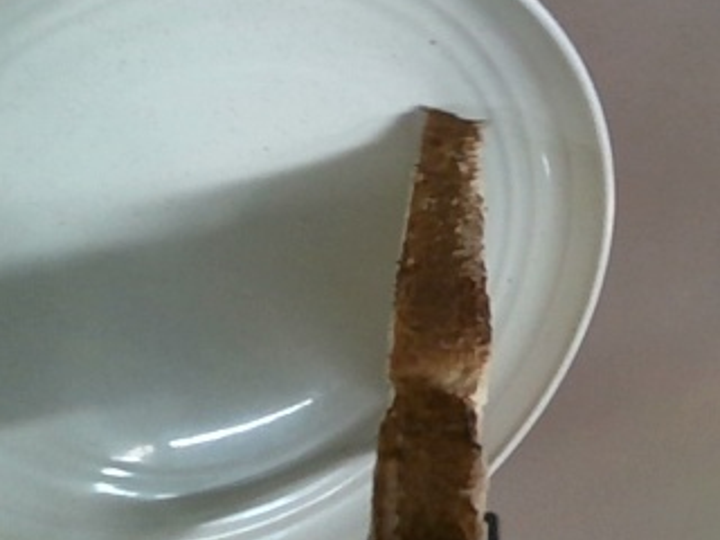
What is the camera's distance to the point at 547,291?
259 millimetres

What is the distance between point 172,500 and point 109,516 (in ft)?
0.051

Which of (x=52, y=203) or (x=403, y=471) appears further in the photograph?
(x=52, y=203)

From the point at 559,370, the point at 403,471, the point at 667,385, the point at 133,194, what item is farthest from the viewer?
the point at 667,385

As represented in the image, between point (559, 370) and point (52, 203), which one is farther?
point (559, 370)

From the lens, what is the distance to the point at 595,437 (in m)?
0.338

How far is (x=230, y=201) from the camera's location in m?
0.204

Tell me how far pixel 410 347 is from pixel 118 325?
3.23 inches

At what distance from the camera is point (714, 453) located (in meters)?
0.389

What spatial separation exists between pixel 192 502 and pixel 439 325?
12.0 centimetres

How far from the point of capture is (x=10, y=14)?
6.46 inches

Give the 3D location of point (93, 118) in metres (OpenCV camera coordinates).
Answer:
(-0.053, -0.031, 0.186)

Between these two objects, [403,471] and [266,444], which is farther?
[266,444]

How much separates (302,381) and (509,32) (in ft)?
0.345

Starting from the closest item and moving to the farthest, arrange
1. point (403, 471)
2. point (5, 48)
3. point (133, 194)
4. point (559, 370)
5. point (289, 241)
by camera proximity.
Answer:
1. point (403, 471)
2. point (5, 48)
3. point (133, 194)
4. point (289, 241)
5. point (559, 370)

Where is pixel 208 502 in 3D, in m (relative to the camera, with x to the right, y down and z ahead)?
(-0.040, 0.063, 0.246)

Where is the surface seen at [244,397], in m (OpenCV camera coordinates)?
(-0.028, 0.032, 0.230)

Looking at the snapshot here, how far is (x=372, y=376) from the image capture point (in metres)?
0.247

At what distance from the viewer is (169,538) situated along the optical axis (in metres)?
0.248

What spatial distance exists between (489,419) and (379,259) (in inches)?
2.88

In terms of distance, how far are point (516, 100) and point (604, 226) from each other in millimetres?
47

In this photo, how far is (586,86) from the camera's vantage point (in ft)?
0.712

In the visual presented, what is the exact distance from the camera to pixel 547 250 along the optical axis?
0.253 metres
